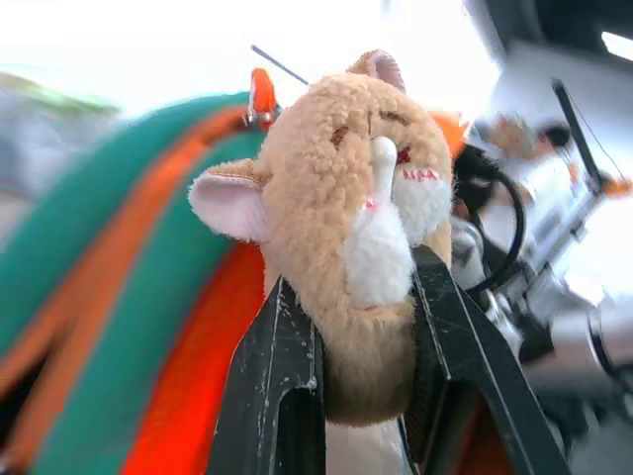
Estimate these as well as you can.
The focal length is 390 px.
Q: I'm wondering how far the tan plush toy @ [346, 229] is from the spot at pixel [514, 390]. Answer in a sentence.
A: The actual distance between the spot at pixel [514, 390] and the tan plush toy @ [346, 229] is close to 3.7 cm.
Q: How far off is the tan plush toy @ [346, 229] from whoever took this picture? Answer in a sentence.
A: Relative to the camera, the tan plush toy @ [346, 229] sits at a depth of 7.0 cm.
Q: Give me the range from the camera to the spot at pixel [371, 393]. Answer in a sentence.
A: Looking through the camera, the spot at pixel [371, 393] is about 6.8 cm away.
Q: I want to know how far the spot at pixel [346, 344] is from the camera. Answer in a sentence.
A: Seen from the camera, the spot at pixel [346, 344] lies at a depth of 6.5 cm.
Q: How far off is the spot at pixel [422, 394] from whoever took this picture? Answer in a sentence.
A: From where the picture was taken, the spot at pixel [422, 394] is about 6.2 cm away.
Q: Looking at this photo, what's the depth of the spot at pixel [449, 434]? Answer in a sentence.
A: The spot at pixel [449, 434] is at a depth of 6.1 cm.
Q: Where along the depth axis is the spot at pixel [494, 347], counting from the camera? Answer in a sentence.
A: The spot at pixel [494, 347] sits 6.2 cm from the camera.
